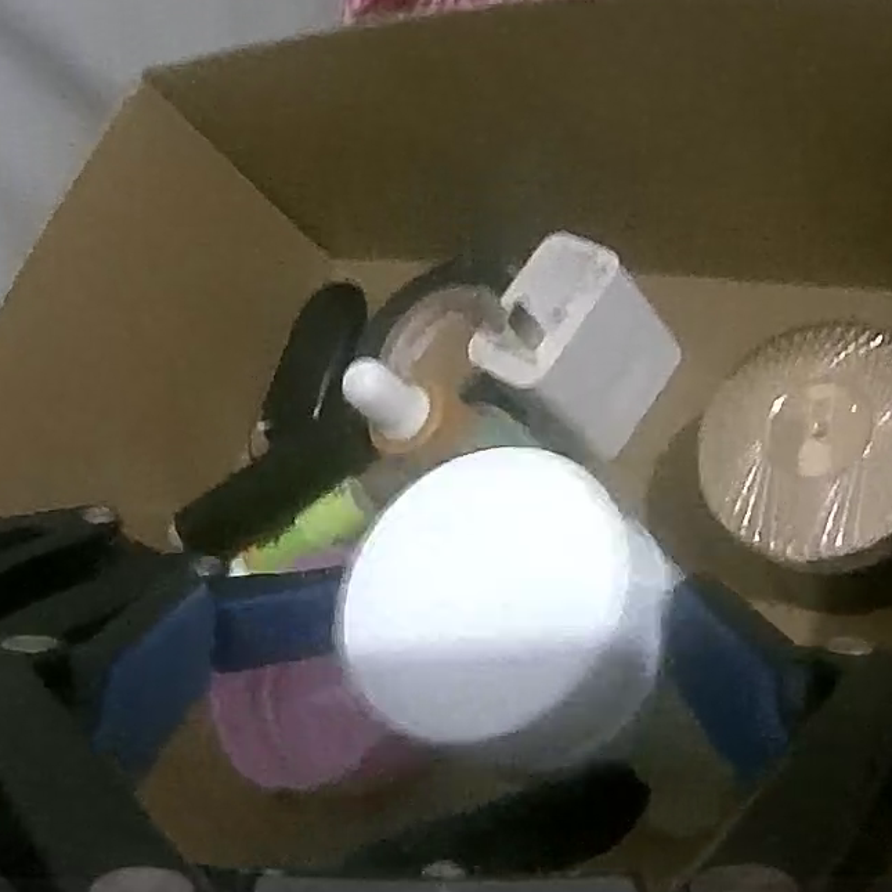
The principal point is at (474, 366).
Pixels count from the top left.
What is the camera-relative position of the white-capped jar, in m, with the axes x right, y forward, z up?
0.006, 0.137, -0.037
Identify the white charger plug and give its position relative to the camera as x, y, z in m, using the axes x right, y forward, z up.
0.033, 0.262, 0.001
